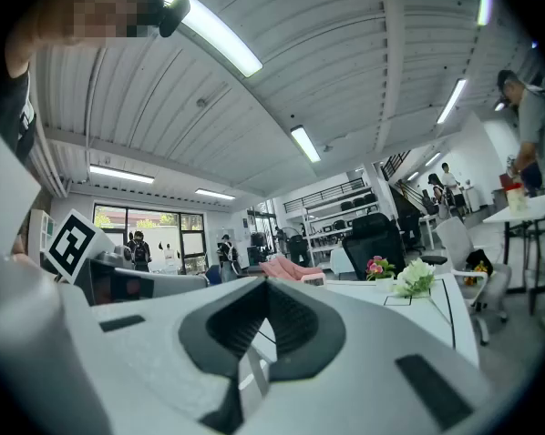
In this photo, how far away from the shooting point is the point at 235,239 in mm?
4730

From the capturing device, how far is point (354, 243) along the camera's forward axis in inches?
40.09

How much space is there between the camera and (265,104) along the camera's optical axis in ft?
5.11

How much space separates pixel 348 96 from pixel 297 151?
1413 millimetres

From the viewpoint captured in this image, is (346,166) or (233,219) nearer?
(346,166)

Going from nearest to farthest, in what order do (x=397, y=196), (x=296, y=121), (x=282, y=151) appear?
(x=296, y=121)
(x=282, y=151)
(x=397, y=196)

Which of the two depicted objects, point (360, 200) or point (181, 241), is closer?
point (360, 200)

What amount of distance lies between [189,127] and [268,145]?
1385 mm

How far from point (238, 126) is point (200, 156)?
1.00 m

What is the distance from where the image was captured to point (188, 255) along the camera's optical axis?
3.85 metres

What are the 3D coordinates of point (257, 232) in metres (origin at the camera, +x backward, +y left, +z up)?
(-4.566, 0.503, -0.505)

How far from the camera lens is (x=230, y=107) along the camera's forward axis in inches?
58.13

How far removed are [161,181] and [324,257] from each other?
485.0 cm

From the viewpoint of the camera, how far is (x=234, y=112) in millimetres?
1563

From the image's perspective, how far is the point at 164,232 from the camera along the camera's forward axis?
340.2 cm

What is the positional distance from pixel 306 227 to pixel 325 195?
5.356ft

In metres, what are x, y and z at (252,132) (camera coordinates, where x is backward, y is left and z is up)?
(-2.004, 0.316, 1.389)

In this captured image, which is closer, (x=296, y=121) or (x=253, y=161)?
(x=296, y=121)

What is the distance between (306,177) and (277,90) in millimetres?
2779

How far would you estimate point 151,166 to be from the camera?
203.5cm

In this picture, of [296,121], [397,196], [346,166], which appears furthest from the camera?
[397,196]

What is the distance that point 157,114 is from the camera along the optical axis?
46.67 inches

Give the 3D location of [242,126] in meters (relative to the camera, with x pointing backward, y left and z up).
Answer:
(-1.837, 0.451, 1.402)
